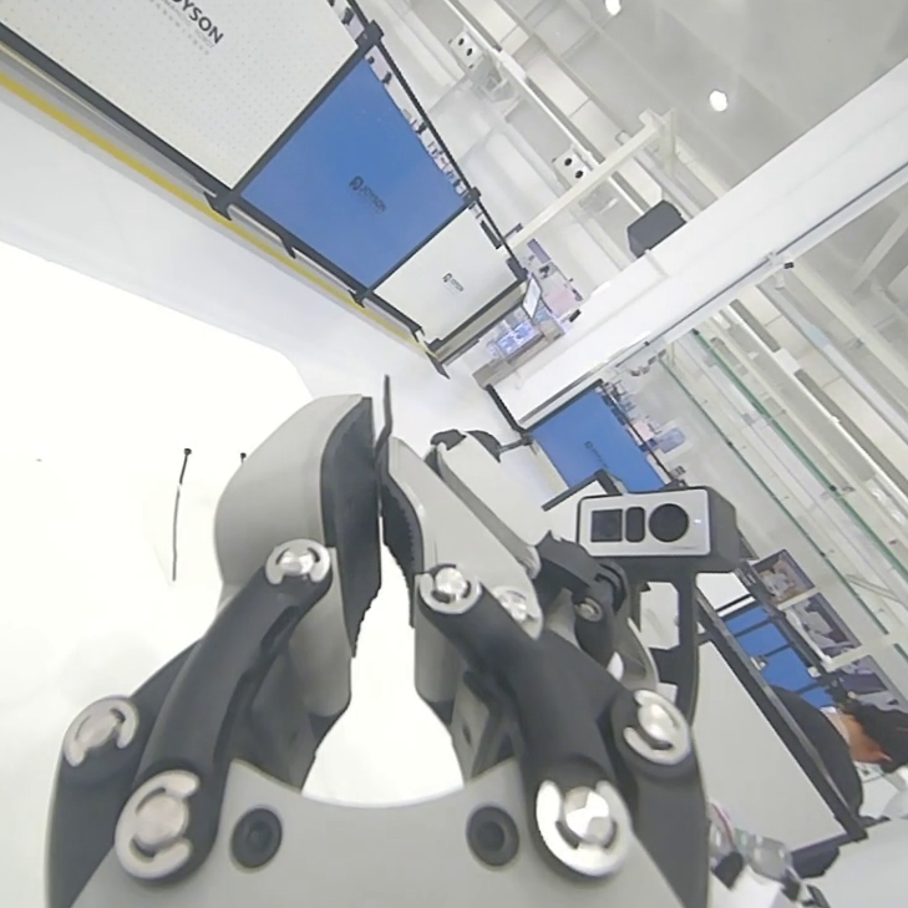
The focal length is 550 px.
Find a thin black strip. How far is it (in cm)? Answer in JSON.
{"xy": [371, 33], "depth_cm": 195.9}
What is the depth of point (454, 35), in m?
5.095
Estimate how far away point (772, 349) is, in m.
4.389
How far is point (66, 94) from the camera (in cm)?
179.2
